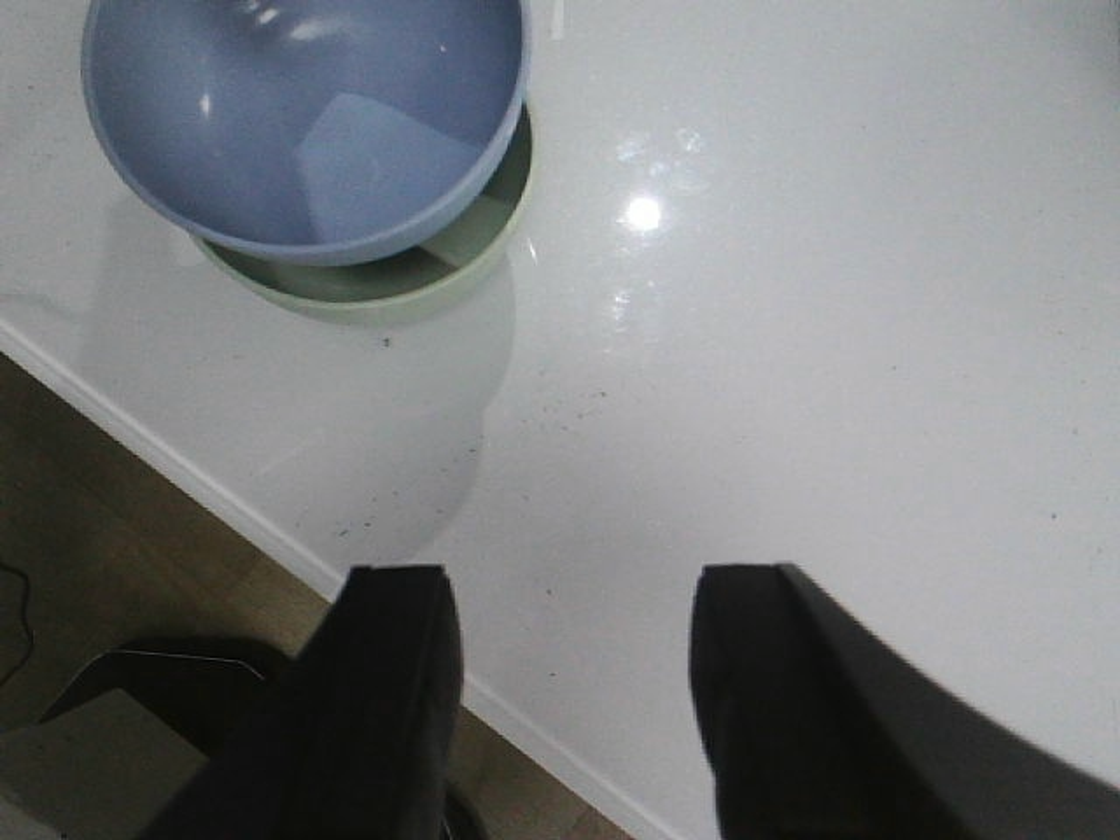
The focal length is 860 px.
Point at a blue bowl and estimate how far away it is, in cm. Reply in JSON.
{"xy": [308, 132], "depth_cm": 35.8}
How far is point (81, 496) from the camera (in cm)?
103.5
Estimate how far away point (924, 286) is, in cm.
37.5
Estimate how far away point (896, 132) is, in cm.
40.3
